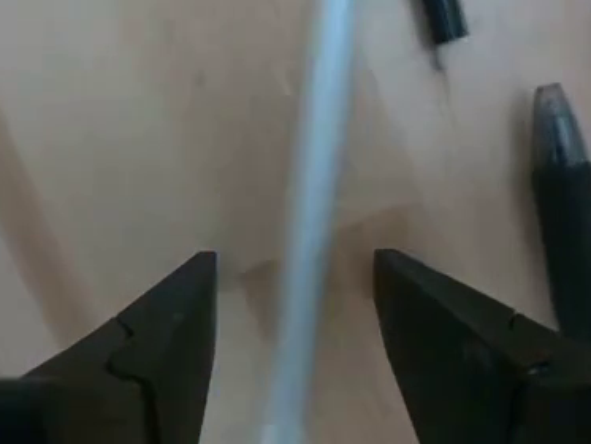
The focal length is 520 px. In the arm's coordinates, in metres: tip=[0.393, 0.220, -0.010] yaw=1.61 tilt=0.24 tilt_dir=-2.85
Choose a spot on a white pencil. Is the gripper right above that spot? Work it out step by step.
White pencil: pixel (316, 164)
Going straight down, the gripper lands at: (297, 266)
Gap right in the picture ≈ 0.003 m
Gap up in the picture ≈ 0.022 m
Picture right, in the arm's axes = (cos(yaw), sin(yaw)) = (cos(1.61), sin(1.61)) = (-0.039, 0.999)
Picture up, in the arm's axes = (-sin(yaw), cos(yaw)) = (-0.999, -0.039)
Move = gap right · picture right + gap up · picture up = 0.003 · (-0.039, 0.999) + 0.022 · (-0.999, -0.039) = (-0.022, 0.002) m
New position = tip + move = (0.393, 0.220) + (-0.022, 0.002) = (0.371, 0.222) m
Distance to move = √((-0.022)² + 0.002²) = 0.022 m
Lined up (within 0.02 m)? 0.022 ≥ 0.02, so no
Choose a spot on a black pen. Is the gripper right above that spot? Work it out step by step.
Black pen: pixel (575, 235)
Going straight down, the gripper lands at: (297, 266)
Gap right in the picture ≈ 0.054 m
Gap up in the picture ≈ 0.009 m
Picture right, in the arm's axes = (cos(yaw), sin(yaw)) = (cos(1.61), sin(1.61)) = (-0.039, 0.999)
Picture up, in the arm's axes = (-sin(yaw), cos(yaw)) = (-0.999, -0.039)
Move = gap right · picture right + gap up · picture up = 0.054 · (-0.039, 0.999) + 0.009 · (-0.999, -0.039) = (-0.011, 0.054) m
New position = tip + move = (0.393, 0.220) + (-0.011, 0.054) = (0.382, 0.274) m
Distance to move = √((-0.011)² + 0.054²) = 0.055 m
Lined up (within 0.02 m)? 0.055 ≥ 0.02, so no
